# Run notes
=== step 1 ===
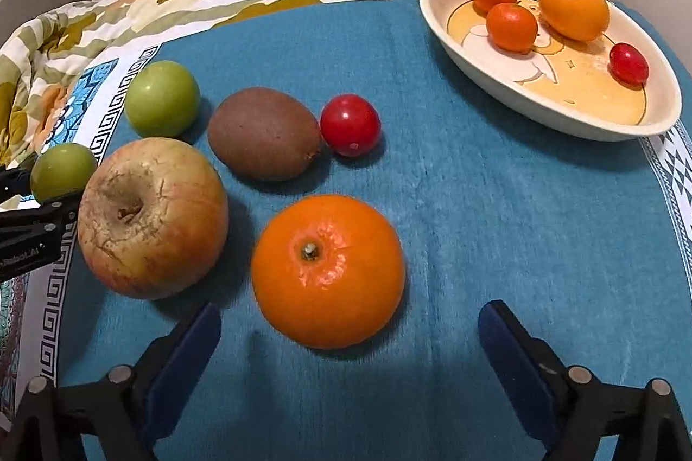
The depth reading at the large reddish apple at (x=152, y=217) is 4.3 inches.
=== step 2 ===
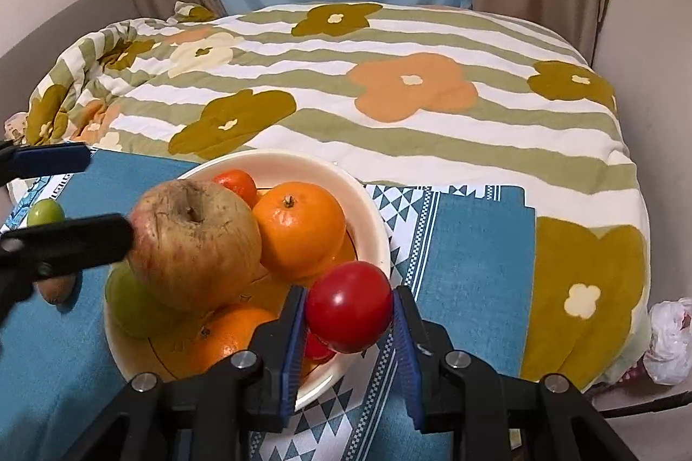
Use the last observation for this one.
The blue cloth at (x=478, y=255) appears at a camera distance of 8.0 inches.
